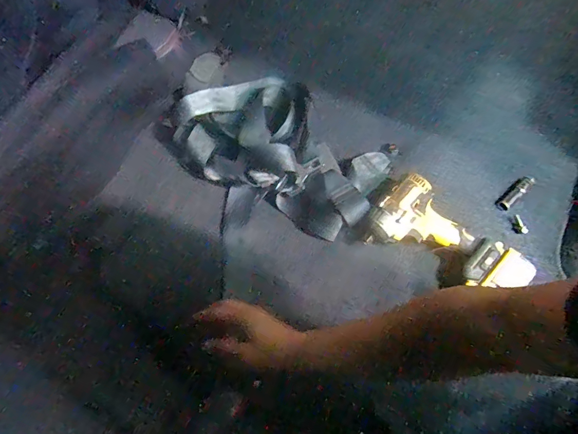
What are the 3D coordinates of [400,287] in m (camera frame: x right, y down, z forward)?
(0.181, 0.115, 0.624)

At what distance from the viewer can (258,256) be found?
2.065 feet

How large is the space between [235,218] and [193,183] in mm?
104

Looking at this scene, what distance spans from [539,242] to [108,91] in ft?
2.45

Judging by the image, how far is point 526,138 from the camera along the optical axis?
2.360 ft

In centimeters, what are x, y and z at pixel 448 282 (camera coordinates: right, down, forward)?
(25.4, 10.4, 61.4)

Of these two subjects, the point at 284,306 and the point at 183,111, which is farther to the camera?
the point at 183,111

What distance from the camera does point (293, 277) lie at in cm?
62.8

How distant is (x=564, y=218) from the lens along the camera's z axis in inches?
25.12

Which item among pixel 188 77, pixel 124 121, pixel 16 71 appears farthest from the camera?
pixel 188 77

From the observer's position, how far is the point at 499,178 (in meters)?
0.69

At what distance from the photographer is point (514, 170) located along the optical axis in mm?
689

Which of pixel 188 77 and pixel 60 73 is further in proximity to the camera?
pixel 188 77

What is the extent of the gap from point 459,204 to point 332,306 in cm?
29.4

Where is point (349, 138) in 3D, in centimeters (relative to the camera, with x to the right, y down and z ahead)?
(11.0, -14.4, 70.5)

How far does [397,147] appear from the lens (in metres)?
0.71

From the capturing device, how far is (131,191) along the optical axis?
2.078 ft

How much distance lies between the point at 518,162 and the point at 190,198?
0.59 meters

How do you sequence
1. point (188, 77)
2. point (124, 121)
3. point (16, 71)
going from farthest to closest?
point (188, 77)
point (124, 121)
point (16, 71)

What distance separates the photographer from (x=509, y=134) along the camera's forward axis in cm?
73.0

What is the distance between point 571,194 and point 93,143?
2.600 ft

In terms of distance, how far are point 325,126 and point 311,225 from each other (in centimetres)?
19.0
